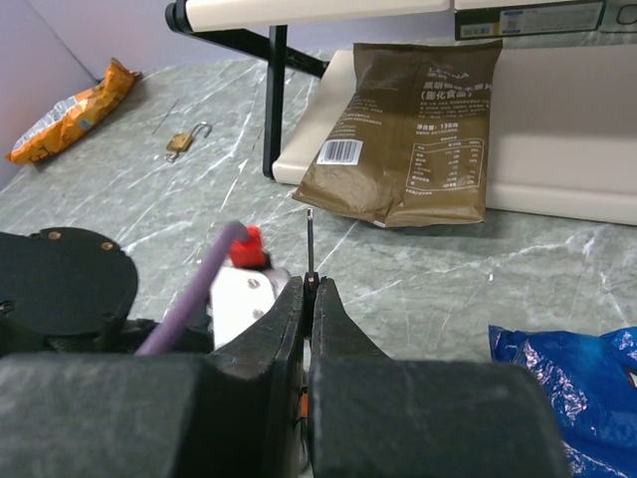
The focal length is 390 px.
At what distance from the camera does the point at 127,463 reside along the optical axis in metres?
0.03

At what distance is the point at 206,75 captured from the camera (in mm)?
756

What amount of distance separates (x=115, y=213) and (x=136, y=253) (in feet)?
0.34

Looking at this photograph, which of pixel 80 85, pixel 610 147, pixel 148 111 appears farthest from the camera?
pixel 80 85

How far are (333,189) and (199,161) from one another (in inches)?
10.91

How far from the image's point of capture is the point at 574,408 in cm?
25.5

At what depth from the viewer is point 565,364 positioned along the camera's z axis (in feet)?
0.90

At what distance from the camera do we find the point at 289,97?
2.078 feet

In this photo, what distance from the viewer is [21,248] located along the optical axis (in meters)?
0.17

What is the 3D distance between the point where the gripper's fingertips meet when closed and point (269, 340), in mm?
63

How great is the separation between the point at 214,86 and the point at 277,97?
11.13 inches

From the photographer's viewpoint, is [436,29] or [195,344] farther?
[436,29]

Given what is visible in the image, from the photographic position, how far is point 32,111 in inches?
31.19

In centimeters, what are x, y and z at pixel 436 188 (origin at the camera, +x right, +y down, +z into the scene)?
(11.1, -4.8, 39.4)

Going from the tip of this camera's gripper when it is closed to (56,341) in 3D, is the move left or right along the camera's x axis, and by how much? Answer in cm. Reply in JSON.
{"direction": "left", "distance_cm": 10.2}

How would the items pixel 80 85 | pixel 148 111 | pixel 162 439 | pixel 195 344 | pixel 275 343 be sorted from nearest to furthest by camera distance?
pixel 162 439 → pixel 275 343 → pixel 195 344 → pixel 148 111 → pixel 80 85

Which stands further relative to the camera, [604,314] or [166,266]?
[166,266]

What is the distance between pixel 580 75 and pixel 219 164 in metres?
0.48

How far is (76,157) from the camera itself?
71.1 centimetres

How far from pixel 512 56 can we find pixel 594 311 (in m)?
0.34

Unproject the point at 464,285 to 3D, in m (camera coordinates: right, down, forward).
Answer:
(0.131, 0.046, 0.368)

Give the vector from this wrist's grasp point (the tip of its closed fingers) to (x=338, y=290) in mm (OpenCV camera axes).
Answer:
(19, 36, 253)

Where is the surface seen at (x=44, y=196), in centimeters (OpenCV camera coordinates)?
(-48.4, -6.9, 66.5)

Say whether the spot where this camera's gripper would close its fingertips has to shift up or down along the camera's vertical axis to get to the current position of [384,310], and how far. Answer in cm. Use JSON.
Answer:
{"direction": "down", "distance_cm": 5.2}

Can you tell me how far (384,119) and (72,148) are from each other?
624 mm

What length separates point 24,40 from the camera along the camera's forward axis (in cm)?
77.0

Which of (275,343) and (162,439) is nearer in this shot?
(162,439)
